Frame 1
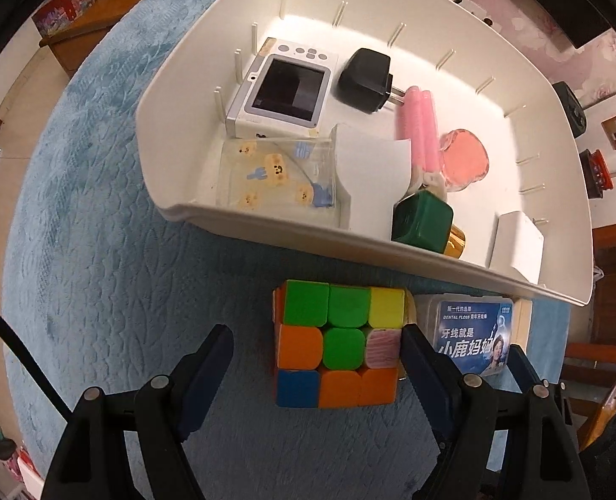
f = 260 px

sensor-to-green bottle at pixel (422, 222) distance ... 14.0 cm
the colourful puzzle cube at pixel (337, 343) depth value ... 10.7 cm
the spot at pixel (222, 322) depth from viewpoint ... 14.2 cm
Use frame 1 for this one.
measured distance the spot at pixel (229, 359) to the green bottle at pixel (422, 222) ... 12.6 cm
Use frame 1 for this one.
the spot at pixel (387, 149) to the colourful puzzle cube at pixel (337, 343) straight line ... 12.8 cm
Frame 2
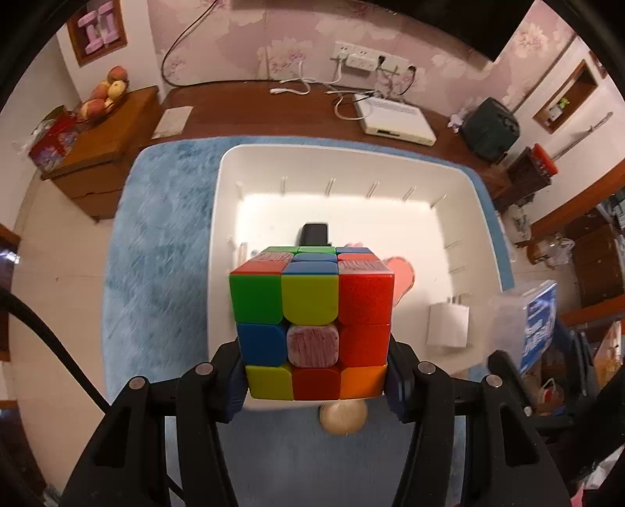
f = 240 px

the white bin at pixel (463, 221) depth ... 28.2 cm
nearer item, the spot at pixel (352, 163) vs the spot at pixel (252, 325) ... the spot at pixel (252, 325)
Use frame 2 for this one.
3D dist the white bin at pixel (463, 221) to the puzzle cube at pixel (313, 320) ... 30.2 cm
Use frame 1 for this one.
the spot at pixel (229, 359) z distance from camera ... 10.6 cm
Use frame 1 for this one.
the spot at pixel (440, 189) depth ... 16.1 cm
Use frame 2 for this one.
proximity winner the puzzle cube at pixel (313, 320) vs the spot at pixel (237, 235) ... the puzzle cube at pixel (313, 320)
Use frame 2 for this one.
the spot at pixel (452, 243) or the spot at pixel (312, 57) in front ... the spot at pixel (452, 243)
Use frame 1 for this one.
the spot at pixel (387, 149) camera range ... 16.1 cm
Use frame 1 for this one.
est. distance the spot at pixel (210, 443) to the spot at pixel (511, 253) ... 27.4 cm
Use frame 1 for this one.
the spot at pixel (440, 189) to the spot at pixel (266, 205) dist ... 11.8 cm
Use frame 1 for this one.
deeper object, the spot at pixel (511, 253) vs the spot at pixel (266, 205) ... the spot at pixel (511, 253)
